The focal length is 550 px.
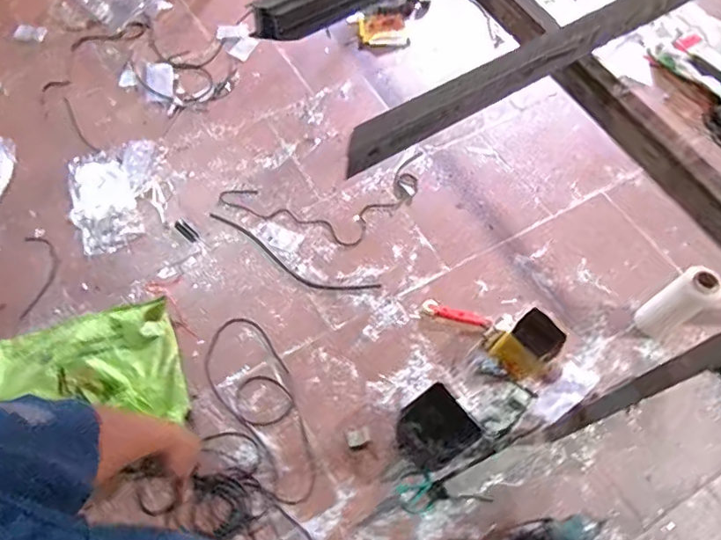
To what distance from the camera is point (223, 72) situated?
6.386 feet

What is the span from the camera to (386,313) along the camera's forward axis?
60.79 inches

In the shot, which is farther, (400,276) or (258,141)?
(258,141)

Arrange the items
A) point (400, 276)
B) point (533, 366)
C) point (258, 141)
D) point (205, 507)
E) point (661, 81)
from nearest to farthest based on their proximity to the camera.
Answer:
point (205, 507) < point (533, 366) < point (400, 276) < point (258, 141) < point (661, 81)

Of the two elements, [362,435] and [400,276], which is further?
[400,276]

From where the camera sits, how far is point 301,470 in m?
1.335

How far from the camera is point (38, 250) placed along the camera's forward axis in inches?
62.74

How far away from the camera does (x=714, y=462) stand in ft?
4.672

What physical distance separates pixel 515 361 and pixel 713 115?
4.025ft

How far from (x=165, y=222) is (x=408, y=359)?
2.720ft

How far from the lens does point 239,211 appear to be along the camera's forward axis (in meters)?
1.677

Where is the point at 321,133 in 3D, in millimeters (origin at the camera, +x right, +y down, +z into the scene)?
(-134, -464, 1856)

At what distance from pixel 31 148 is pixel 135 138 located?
1.054 ft

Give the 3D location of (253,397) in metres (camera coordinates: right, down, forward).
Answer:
(-0.280, 0.330, 1.400)

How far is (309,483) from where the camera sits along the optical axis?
132.3cm

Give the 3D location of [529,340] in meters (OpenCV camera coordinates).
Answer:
(0.444, 0.188, 1.476)

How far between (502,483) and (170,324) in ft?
3.086

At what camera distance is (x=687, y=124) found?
1970mm

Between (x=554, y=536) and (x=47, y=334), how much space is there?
1.300 meters

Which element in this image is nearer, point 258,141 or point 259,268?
point 259,268

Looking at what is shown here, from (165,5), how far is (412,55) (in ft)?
3.156

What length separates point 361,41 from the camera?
2.045m

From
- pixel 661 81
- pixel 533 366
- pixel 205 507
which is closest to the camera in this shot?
pixel 205 507
